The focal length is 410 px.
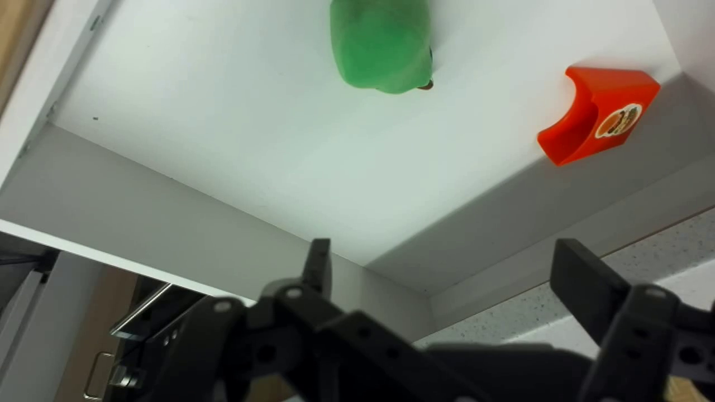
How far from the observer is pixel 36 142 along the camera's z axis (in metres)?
0.296

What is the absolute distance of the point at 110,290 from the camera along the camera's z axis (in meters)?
1.466

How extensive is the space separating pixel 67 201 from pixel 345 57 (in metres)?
0.221

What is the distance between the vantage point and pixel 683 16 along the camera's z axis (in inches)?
11.23

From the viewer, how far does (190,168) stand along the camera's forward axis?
363 millimetres

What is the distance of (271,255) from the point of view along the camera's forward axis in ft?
1.347

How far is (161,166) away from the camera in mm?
358

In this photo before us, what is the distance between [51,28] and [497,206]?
15.98 inches

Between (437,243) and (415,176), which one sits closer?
(415,176)

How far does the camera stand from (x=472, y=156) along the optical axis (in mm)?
391

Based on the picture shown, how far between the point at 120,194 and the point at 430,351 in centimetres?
31.0

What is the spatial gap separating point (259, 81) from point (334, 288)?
0.836 feet

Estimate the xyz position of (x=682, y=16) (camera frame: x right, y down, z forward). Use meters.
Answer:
(0.225, -0.130, 0.286)

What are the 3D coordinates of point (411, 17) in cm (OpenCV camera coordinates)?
(2.9, -10.5, 23.3)

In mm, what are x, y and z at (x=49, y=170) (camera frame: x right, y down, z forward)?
(-221, -23, 293)

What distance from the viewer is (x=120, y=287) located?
141.6 cm

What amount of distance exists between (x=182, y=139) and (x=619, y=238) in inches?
17.83

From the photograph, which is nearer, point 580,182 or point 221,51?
point 221,51

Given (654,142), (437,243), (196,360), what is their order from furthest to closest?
(437,243), (654,142), (196,360)

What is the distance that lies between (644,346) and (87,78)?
34.3cm

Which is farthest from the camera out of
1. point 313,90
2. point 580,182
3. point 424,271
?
point 424,271

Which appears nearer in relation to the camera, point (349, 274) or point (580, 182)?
point (580, 182)

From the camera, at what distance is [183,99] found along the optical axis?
1.015ft
